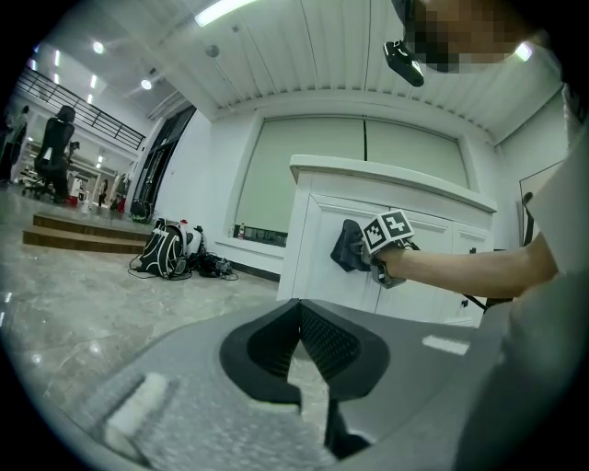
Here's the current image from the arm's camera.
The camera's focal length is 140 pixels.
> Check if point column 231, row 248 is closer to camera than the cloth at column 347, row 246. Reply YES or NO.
NO
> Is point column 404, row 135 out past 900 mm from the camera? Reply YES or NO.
YES
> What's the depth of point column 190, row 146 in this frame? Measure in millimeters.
2190 mm
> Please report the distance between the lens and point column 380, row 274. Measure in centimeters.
28 cm
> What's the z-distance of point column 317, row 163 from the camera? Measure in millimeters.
439 mm
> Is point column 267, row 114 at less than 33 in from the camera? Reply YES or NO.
NO
